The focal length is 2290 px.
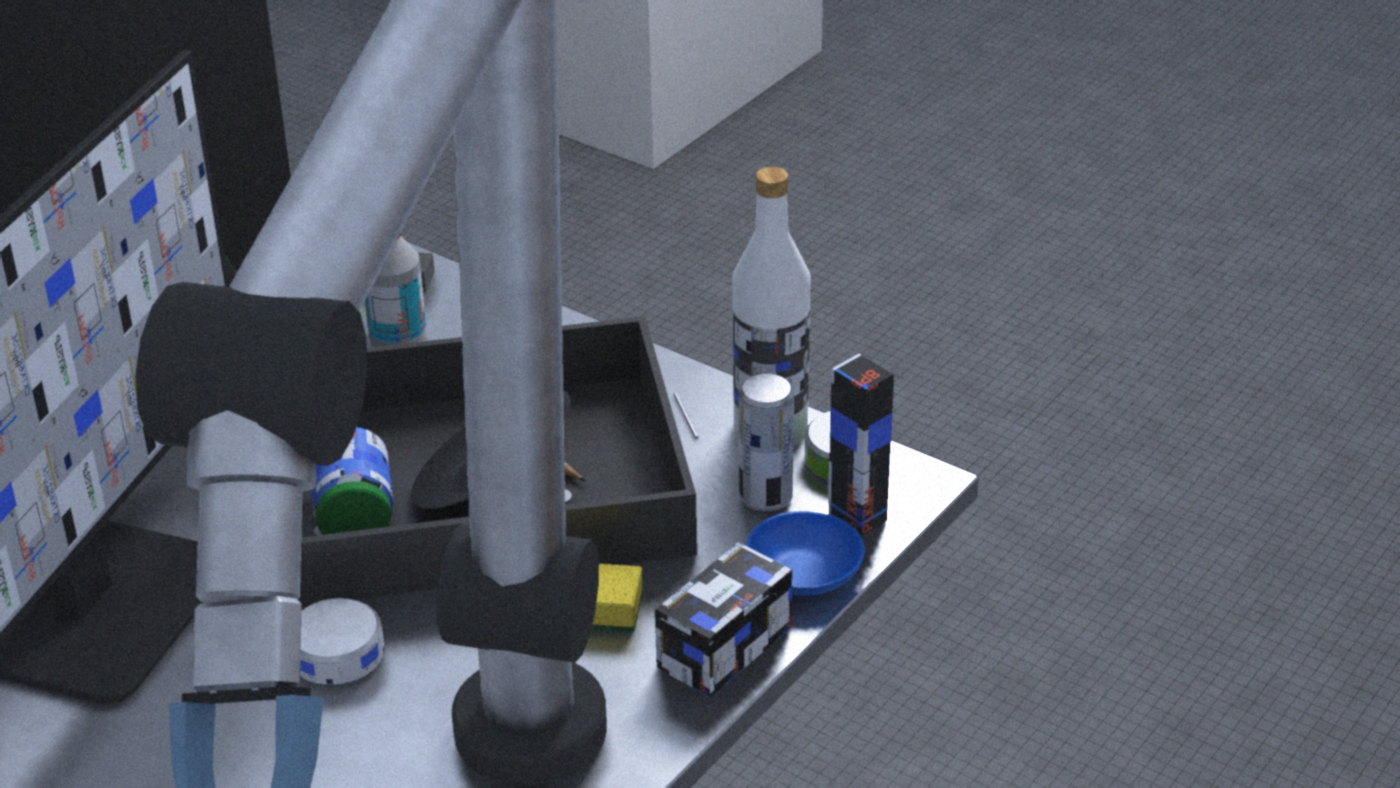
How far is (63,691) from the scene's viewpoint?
2.04m

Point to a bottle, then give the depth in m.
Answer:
[397, 300], 2.419 m

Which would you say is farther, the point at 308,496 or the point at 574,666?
the point at 308,496

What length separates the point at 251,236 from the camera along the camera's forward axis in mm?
2710

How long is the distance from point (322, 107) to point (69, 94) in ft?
5.81

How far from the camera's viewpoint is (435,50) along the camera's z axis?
151.2 cm

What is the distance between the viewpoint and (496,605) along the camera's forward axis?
1.85 metres

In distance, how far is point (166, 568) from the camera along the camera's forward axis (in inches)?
85.22

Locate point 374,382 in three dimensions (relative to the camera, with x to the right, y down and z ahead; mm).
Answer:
(-335, -12, 2356)

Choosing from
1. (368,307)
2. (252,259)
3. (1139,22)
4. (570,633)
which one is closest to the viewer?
(252,259)

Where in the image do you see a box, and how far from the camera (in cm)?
(860, 443), 213.9 cm

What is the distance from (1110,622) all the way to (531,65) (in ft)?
5.30

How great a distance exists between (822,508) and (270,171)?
0.86m

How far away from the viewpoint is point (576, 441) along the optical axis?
2326 mm

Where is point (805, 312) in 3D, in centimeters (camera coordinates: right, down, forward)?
(10.3, -8.0, 223.6)

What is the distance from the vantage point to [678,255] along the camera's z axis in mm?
3745

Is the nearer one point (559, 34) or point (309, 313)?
point (309, 313)

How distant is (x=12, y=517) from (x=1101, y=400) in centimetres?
188.3

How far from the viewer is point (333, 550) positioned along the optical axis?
6.896ft
